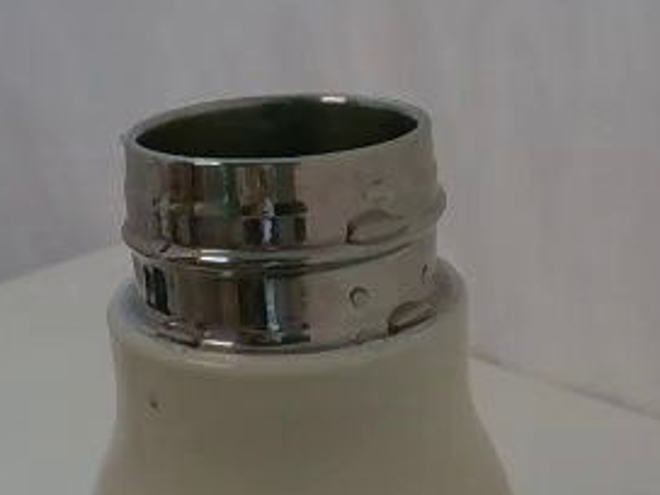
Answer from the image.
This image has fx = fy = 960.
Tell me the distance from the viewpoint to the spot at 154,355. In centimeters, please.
11.6 cm.
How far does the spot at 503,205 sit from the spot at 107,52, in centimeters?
32.5 cm.
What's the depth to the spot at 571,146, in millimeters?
483 mm.
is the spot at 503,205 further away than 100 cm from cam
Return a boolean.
False
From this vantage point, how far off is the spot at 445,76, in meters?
0.518 m.
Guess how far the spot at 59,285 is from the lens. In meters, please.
0.704 m.
